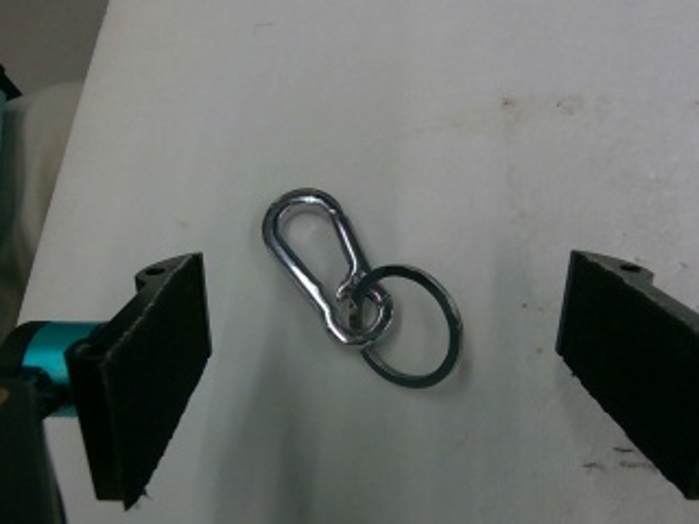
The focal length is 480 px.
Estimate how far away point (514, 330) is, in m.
0.12
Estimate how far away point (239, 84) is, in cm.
15.4
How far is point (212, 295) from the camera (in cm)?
13.1
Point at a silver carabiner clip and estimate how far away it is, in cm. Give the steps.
Position in the image: (300, 201)
Edge pixels: (300, 288), (358, 247)
Span in pixels = sqrt((358 - 300)^2 + (288 - 247)^2) = 71 px
Physical span: about 1.9 cm
Depth = focal length * physical span / span in pixels = 480 * 1.9 / 71 = 12.8 cm
